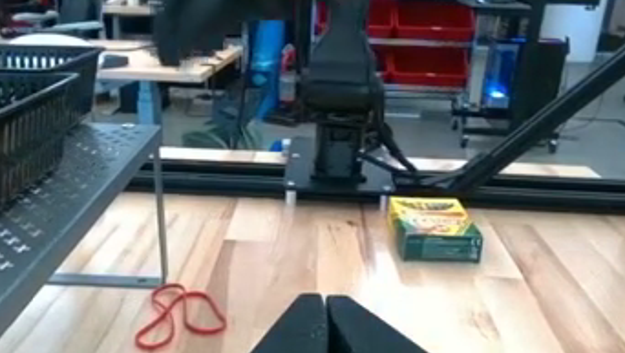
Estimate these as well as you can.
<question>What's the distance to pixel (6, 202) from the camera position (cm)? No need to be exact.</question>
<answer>28</answer>
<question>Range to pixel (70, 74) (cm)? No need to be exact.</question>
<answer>35</answer>
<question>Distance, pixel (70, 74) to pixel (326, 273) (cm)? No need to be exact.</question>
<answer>28</answer>
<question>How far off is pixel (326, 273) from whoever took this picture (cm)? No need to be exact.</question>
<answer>53</answer>
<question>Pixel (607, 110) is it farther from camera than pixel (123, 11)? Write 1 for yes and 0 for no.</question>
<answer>1</answer>
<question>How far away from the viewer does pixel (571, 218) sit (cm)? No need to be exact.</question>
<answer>68</answer>
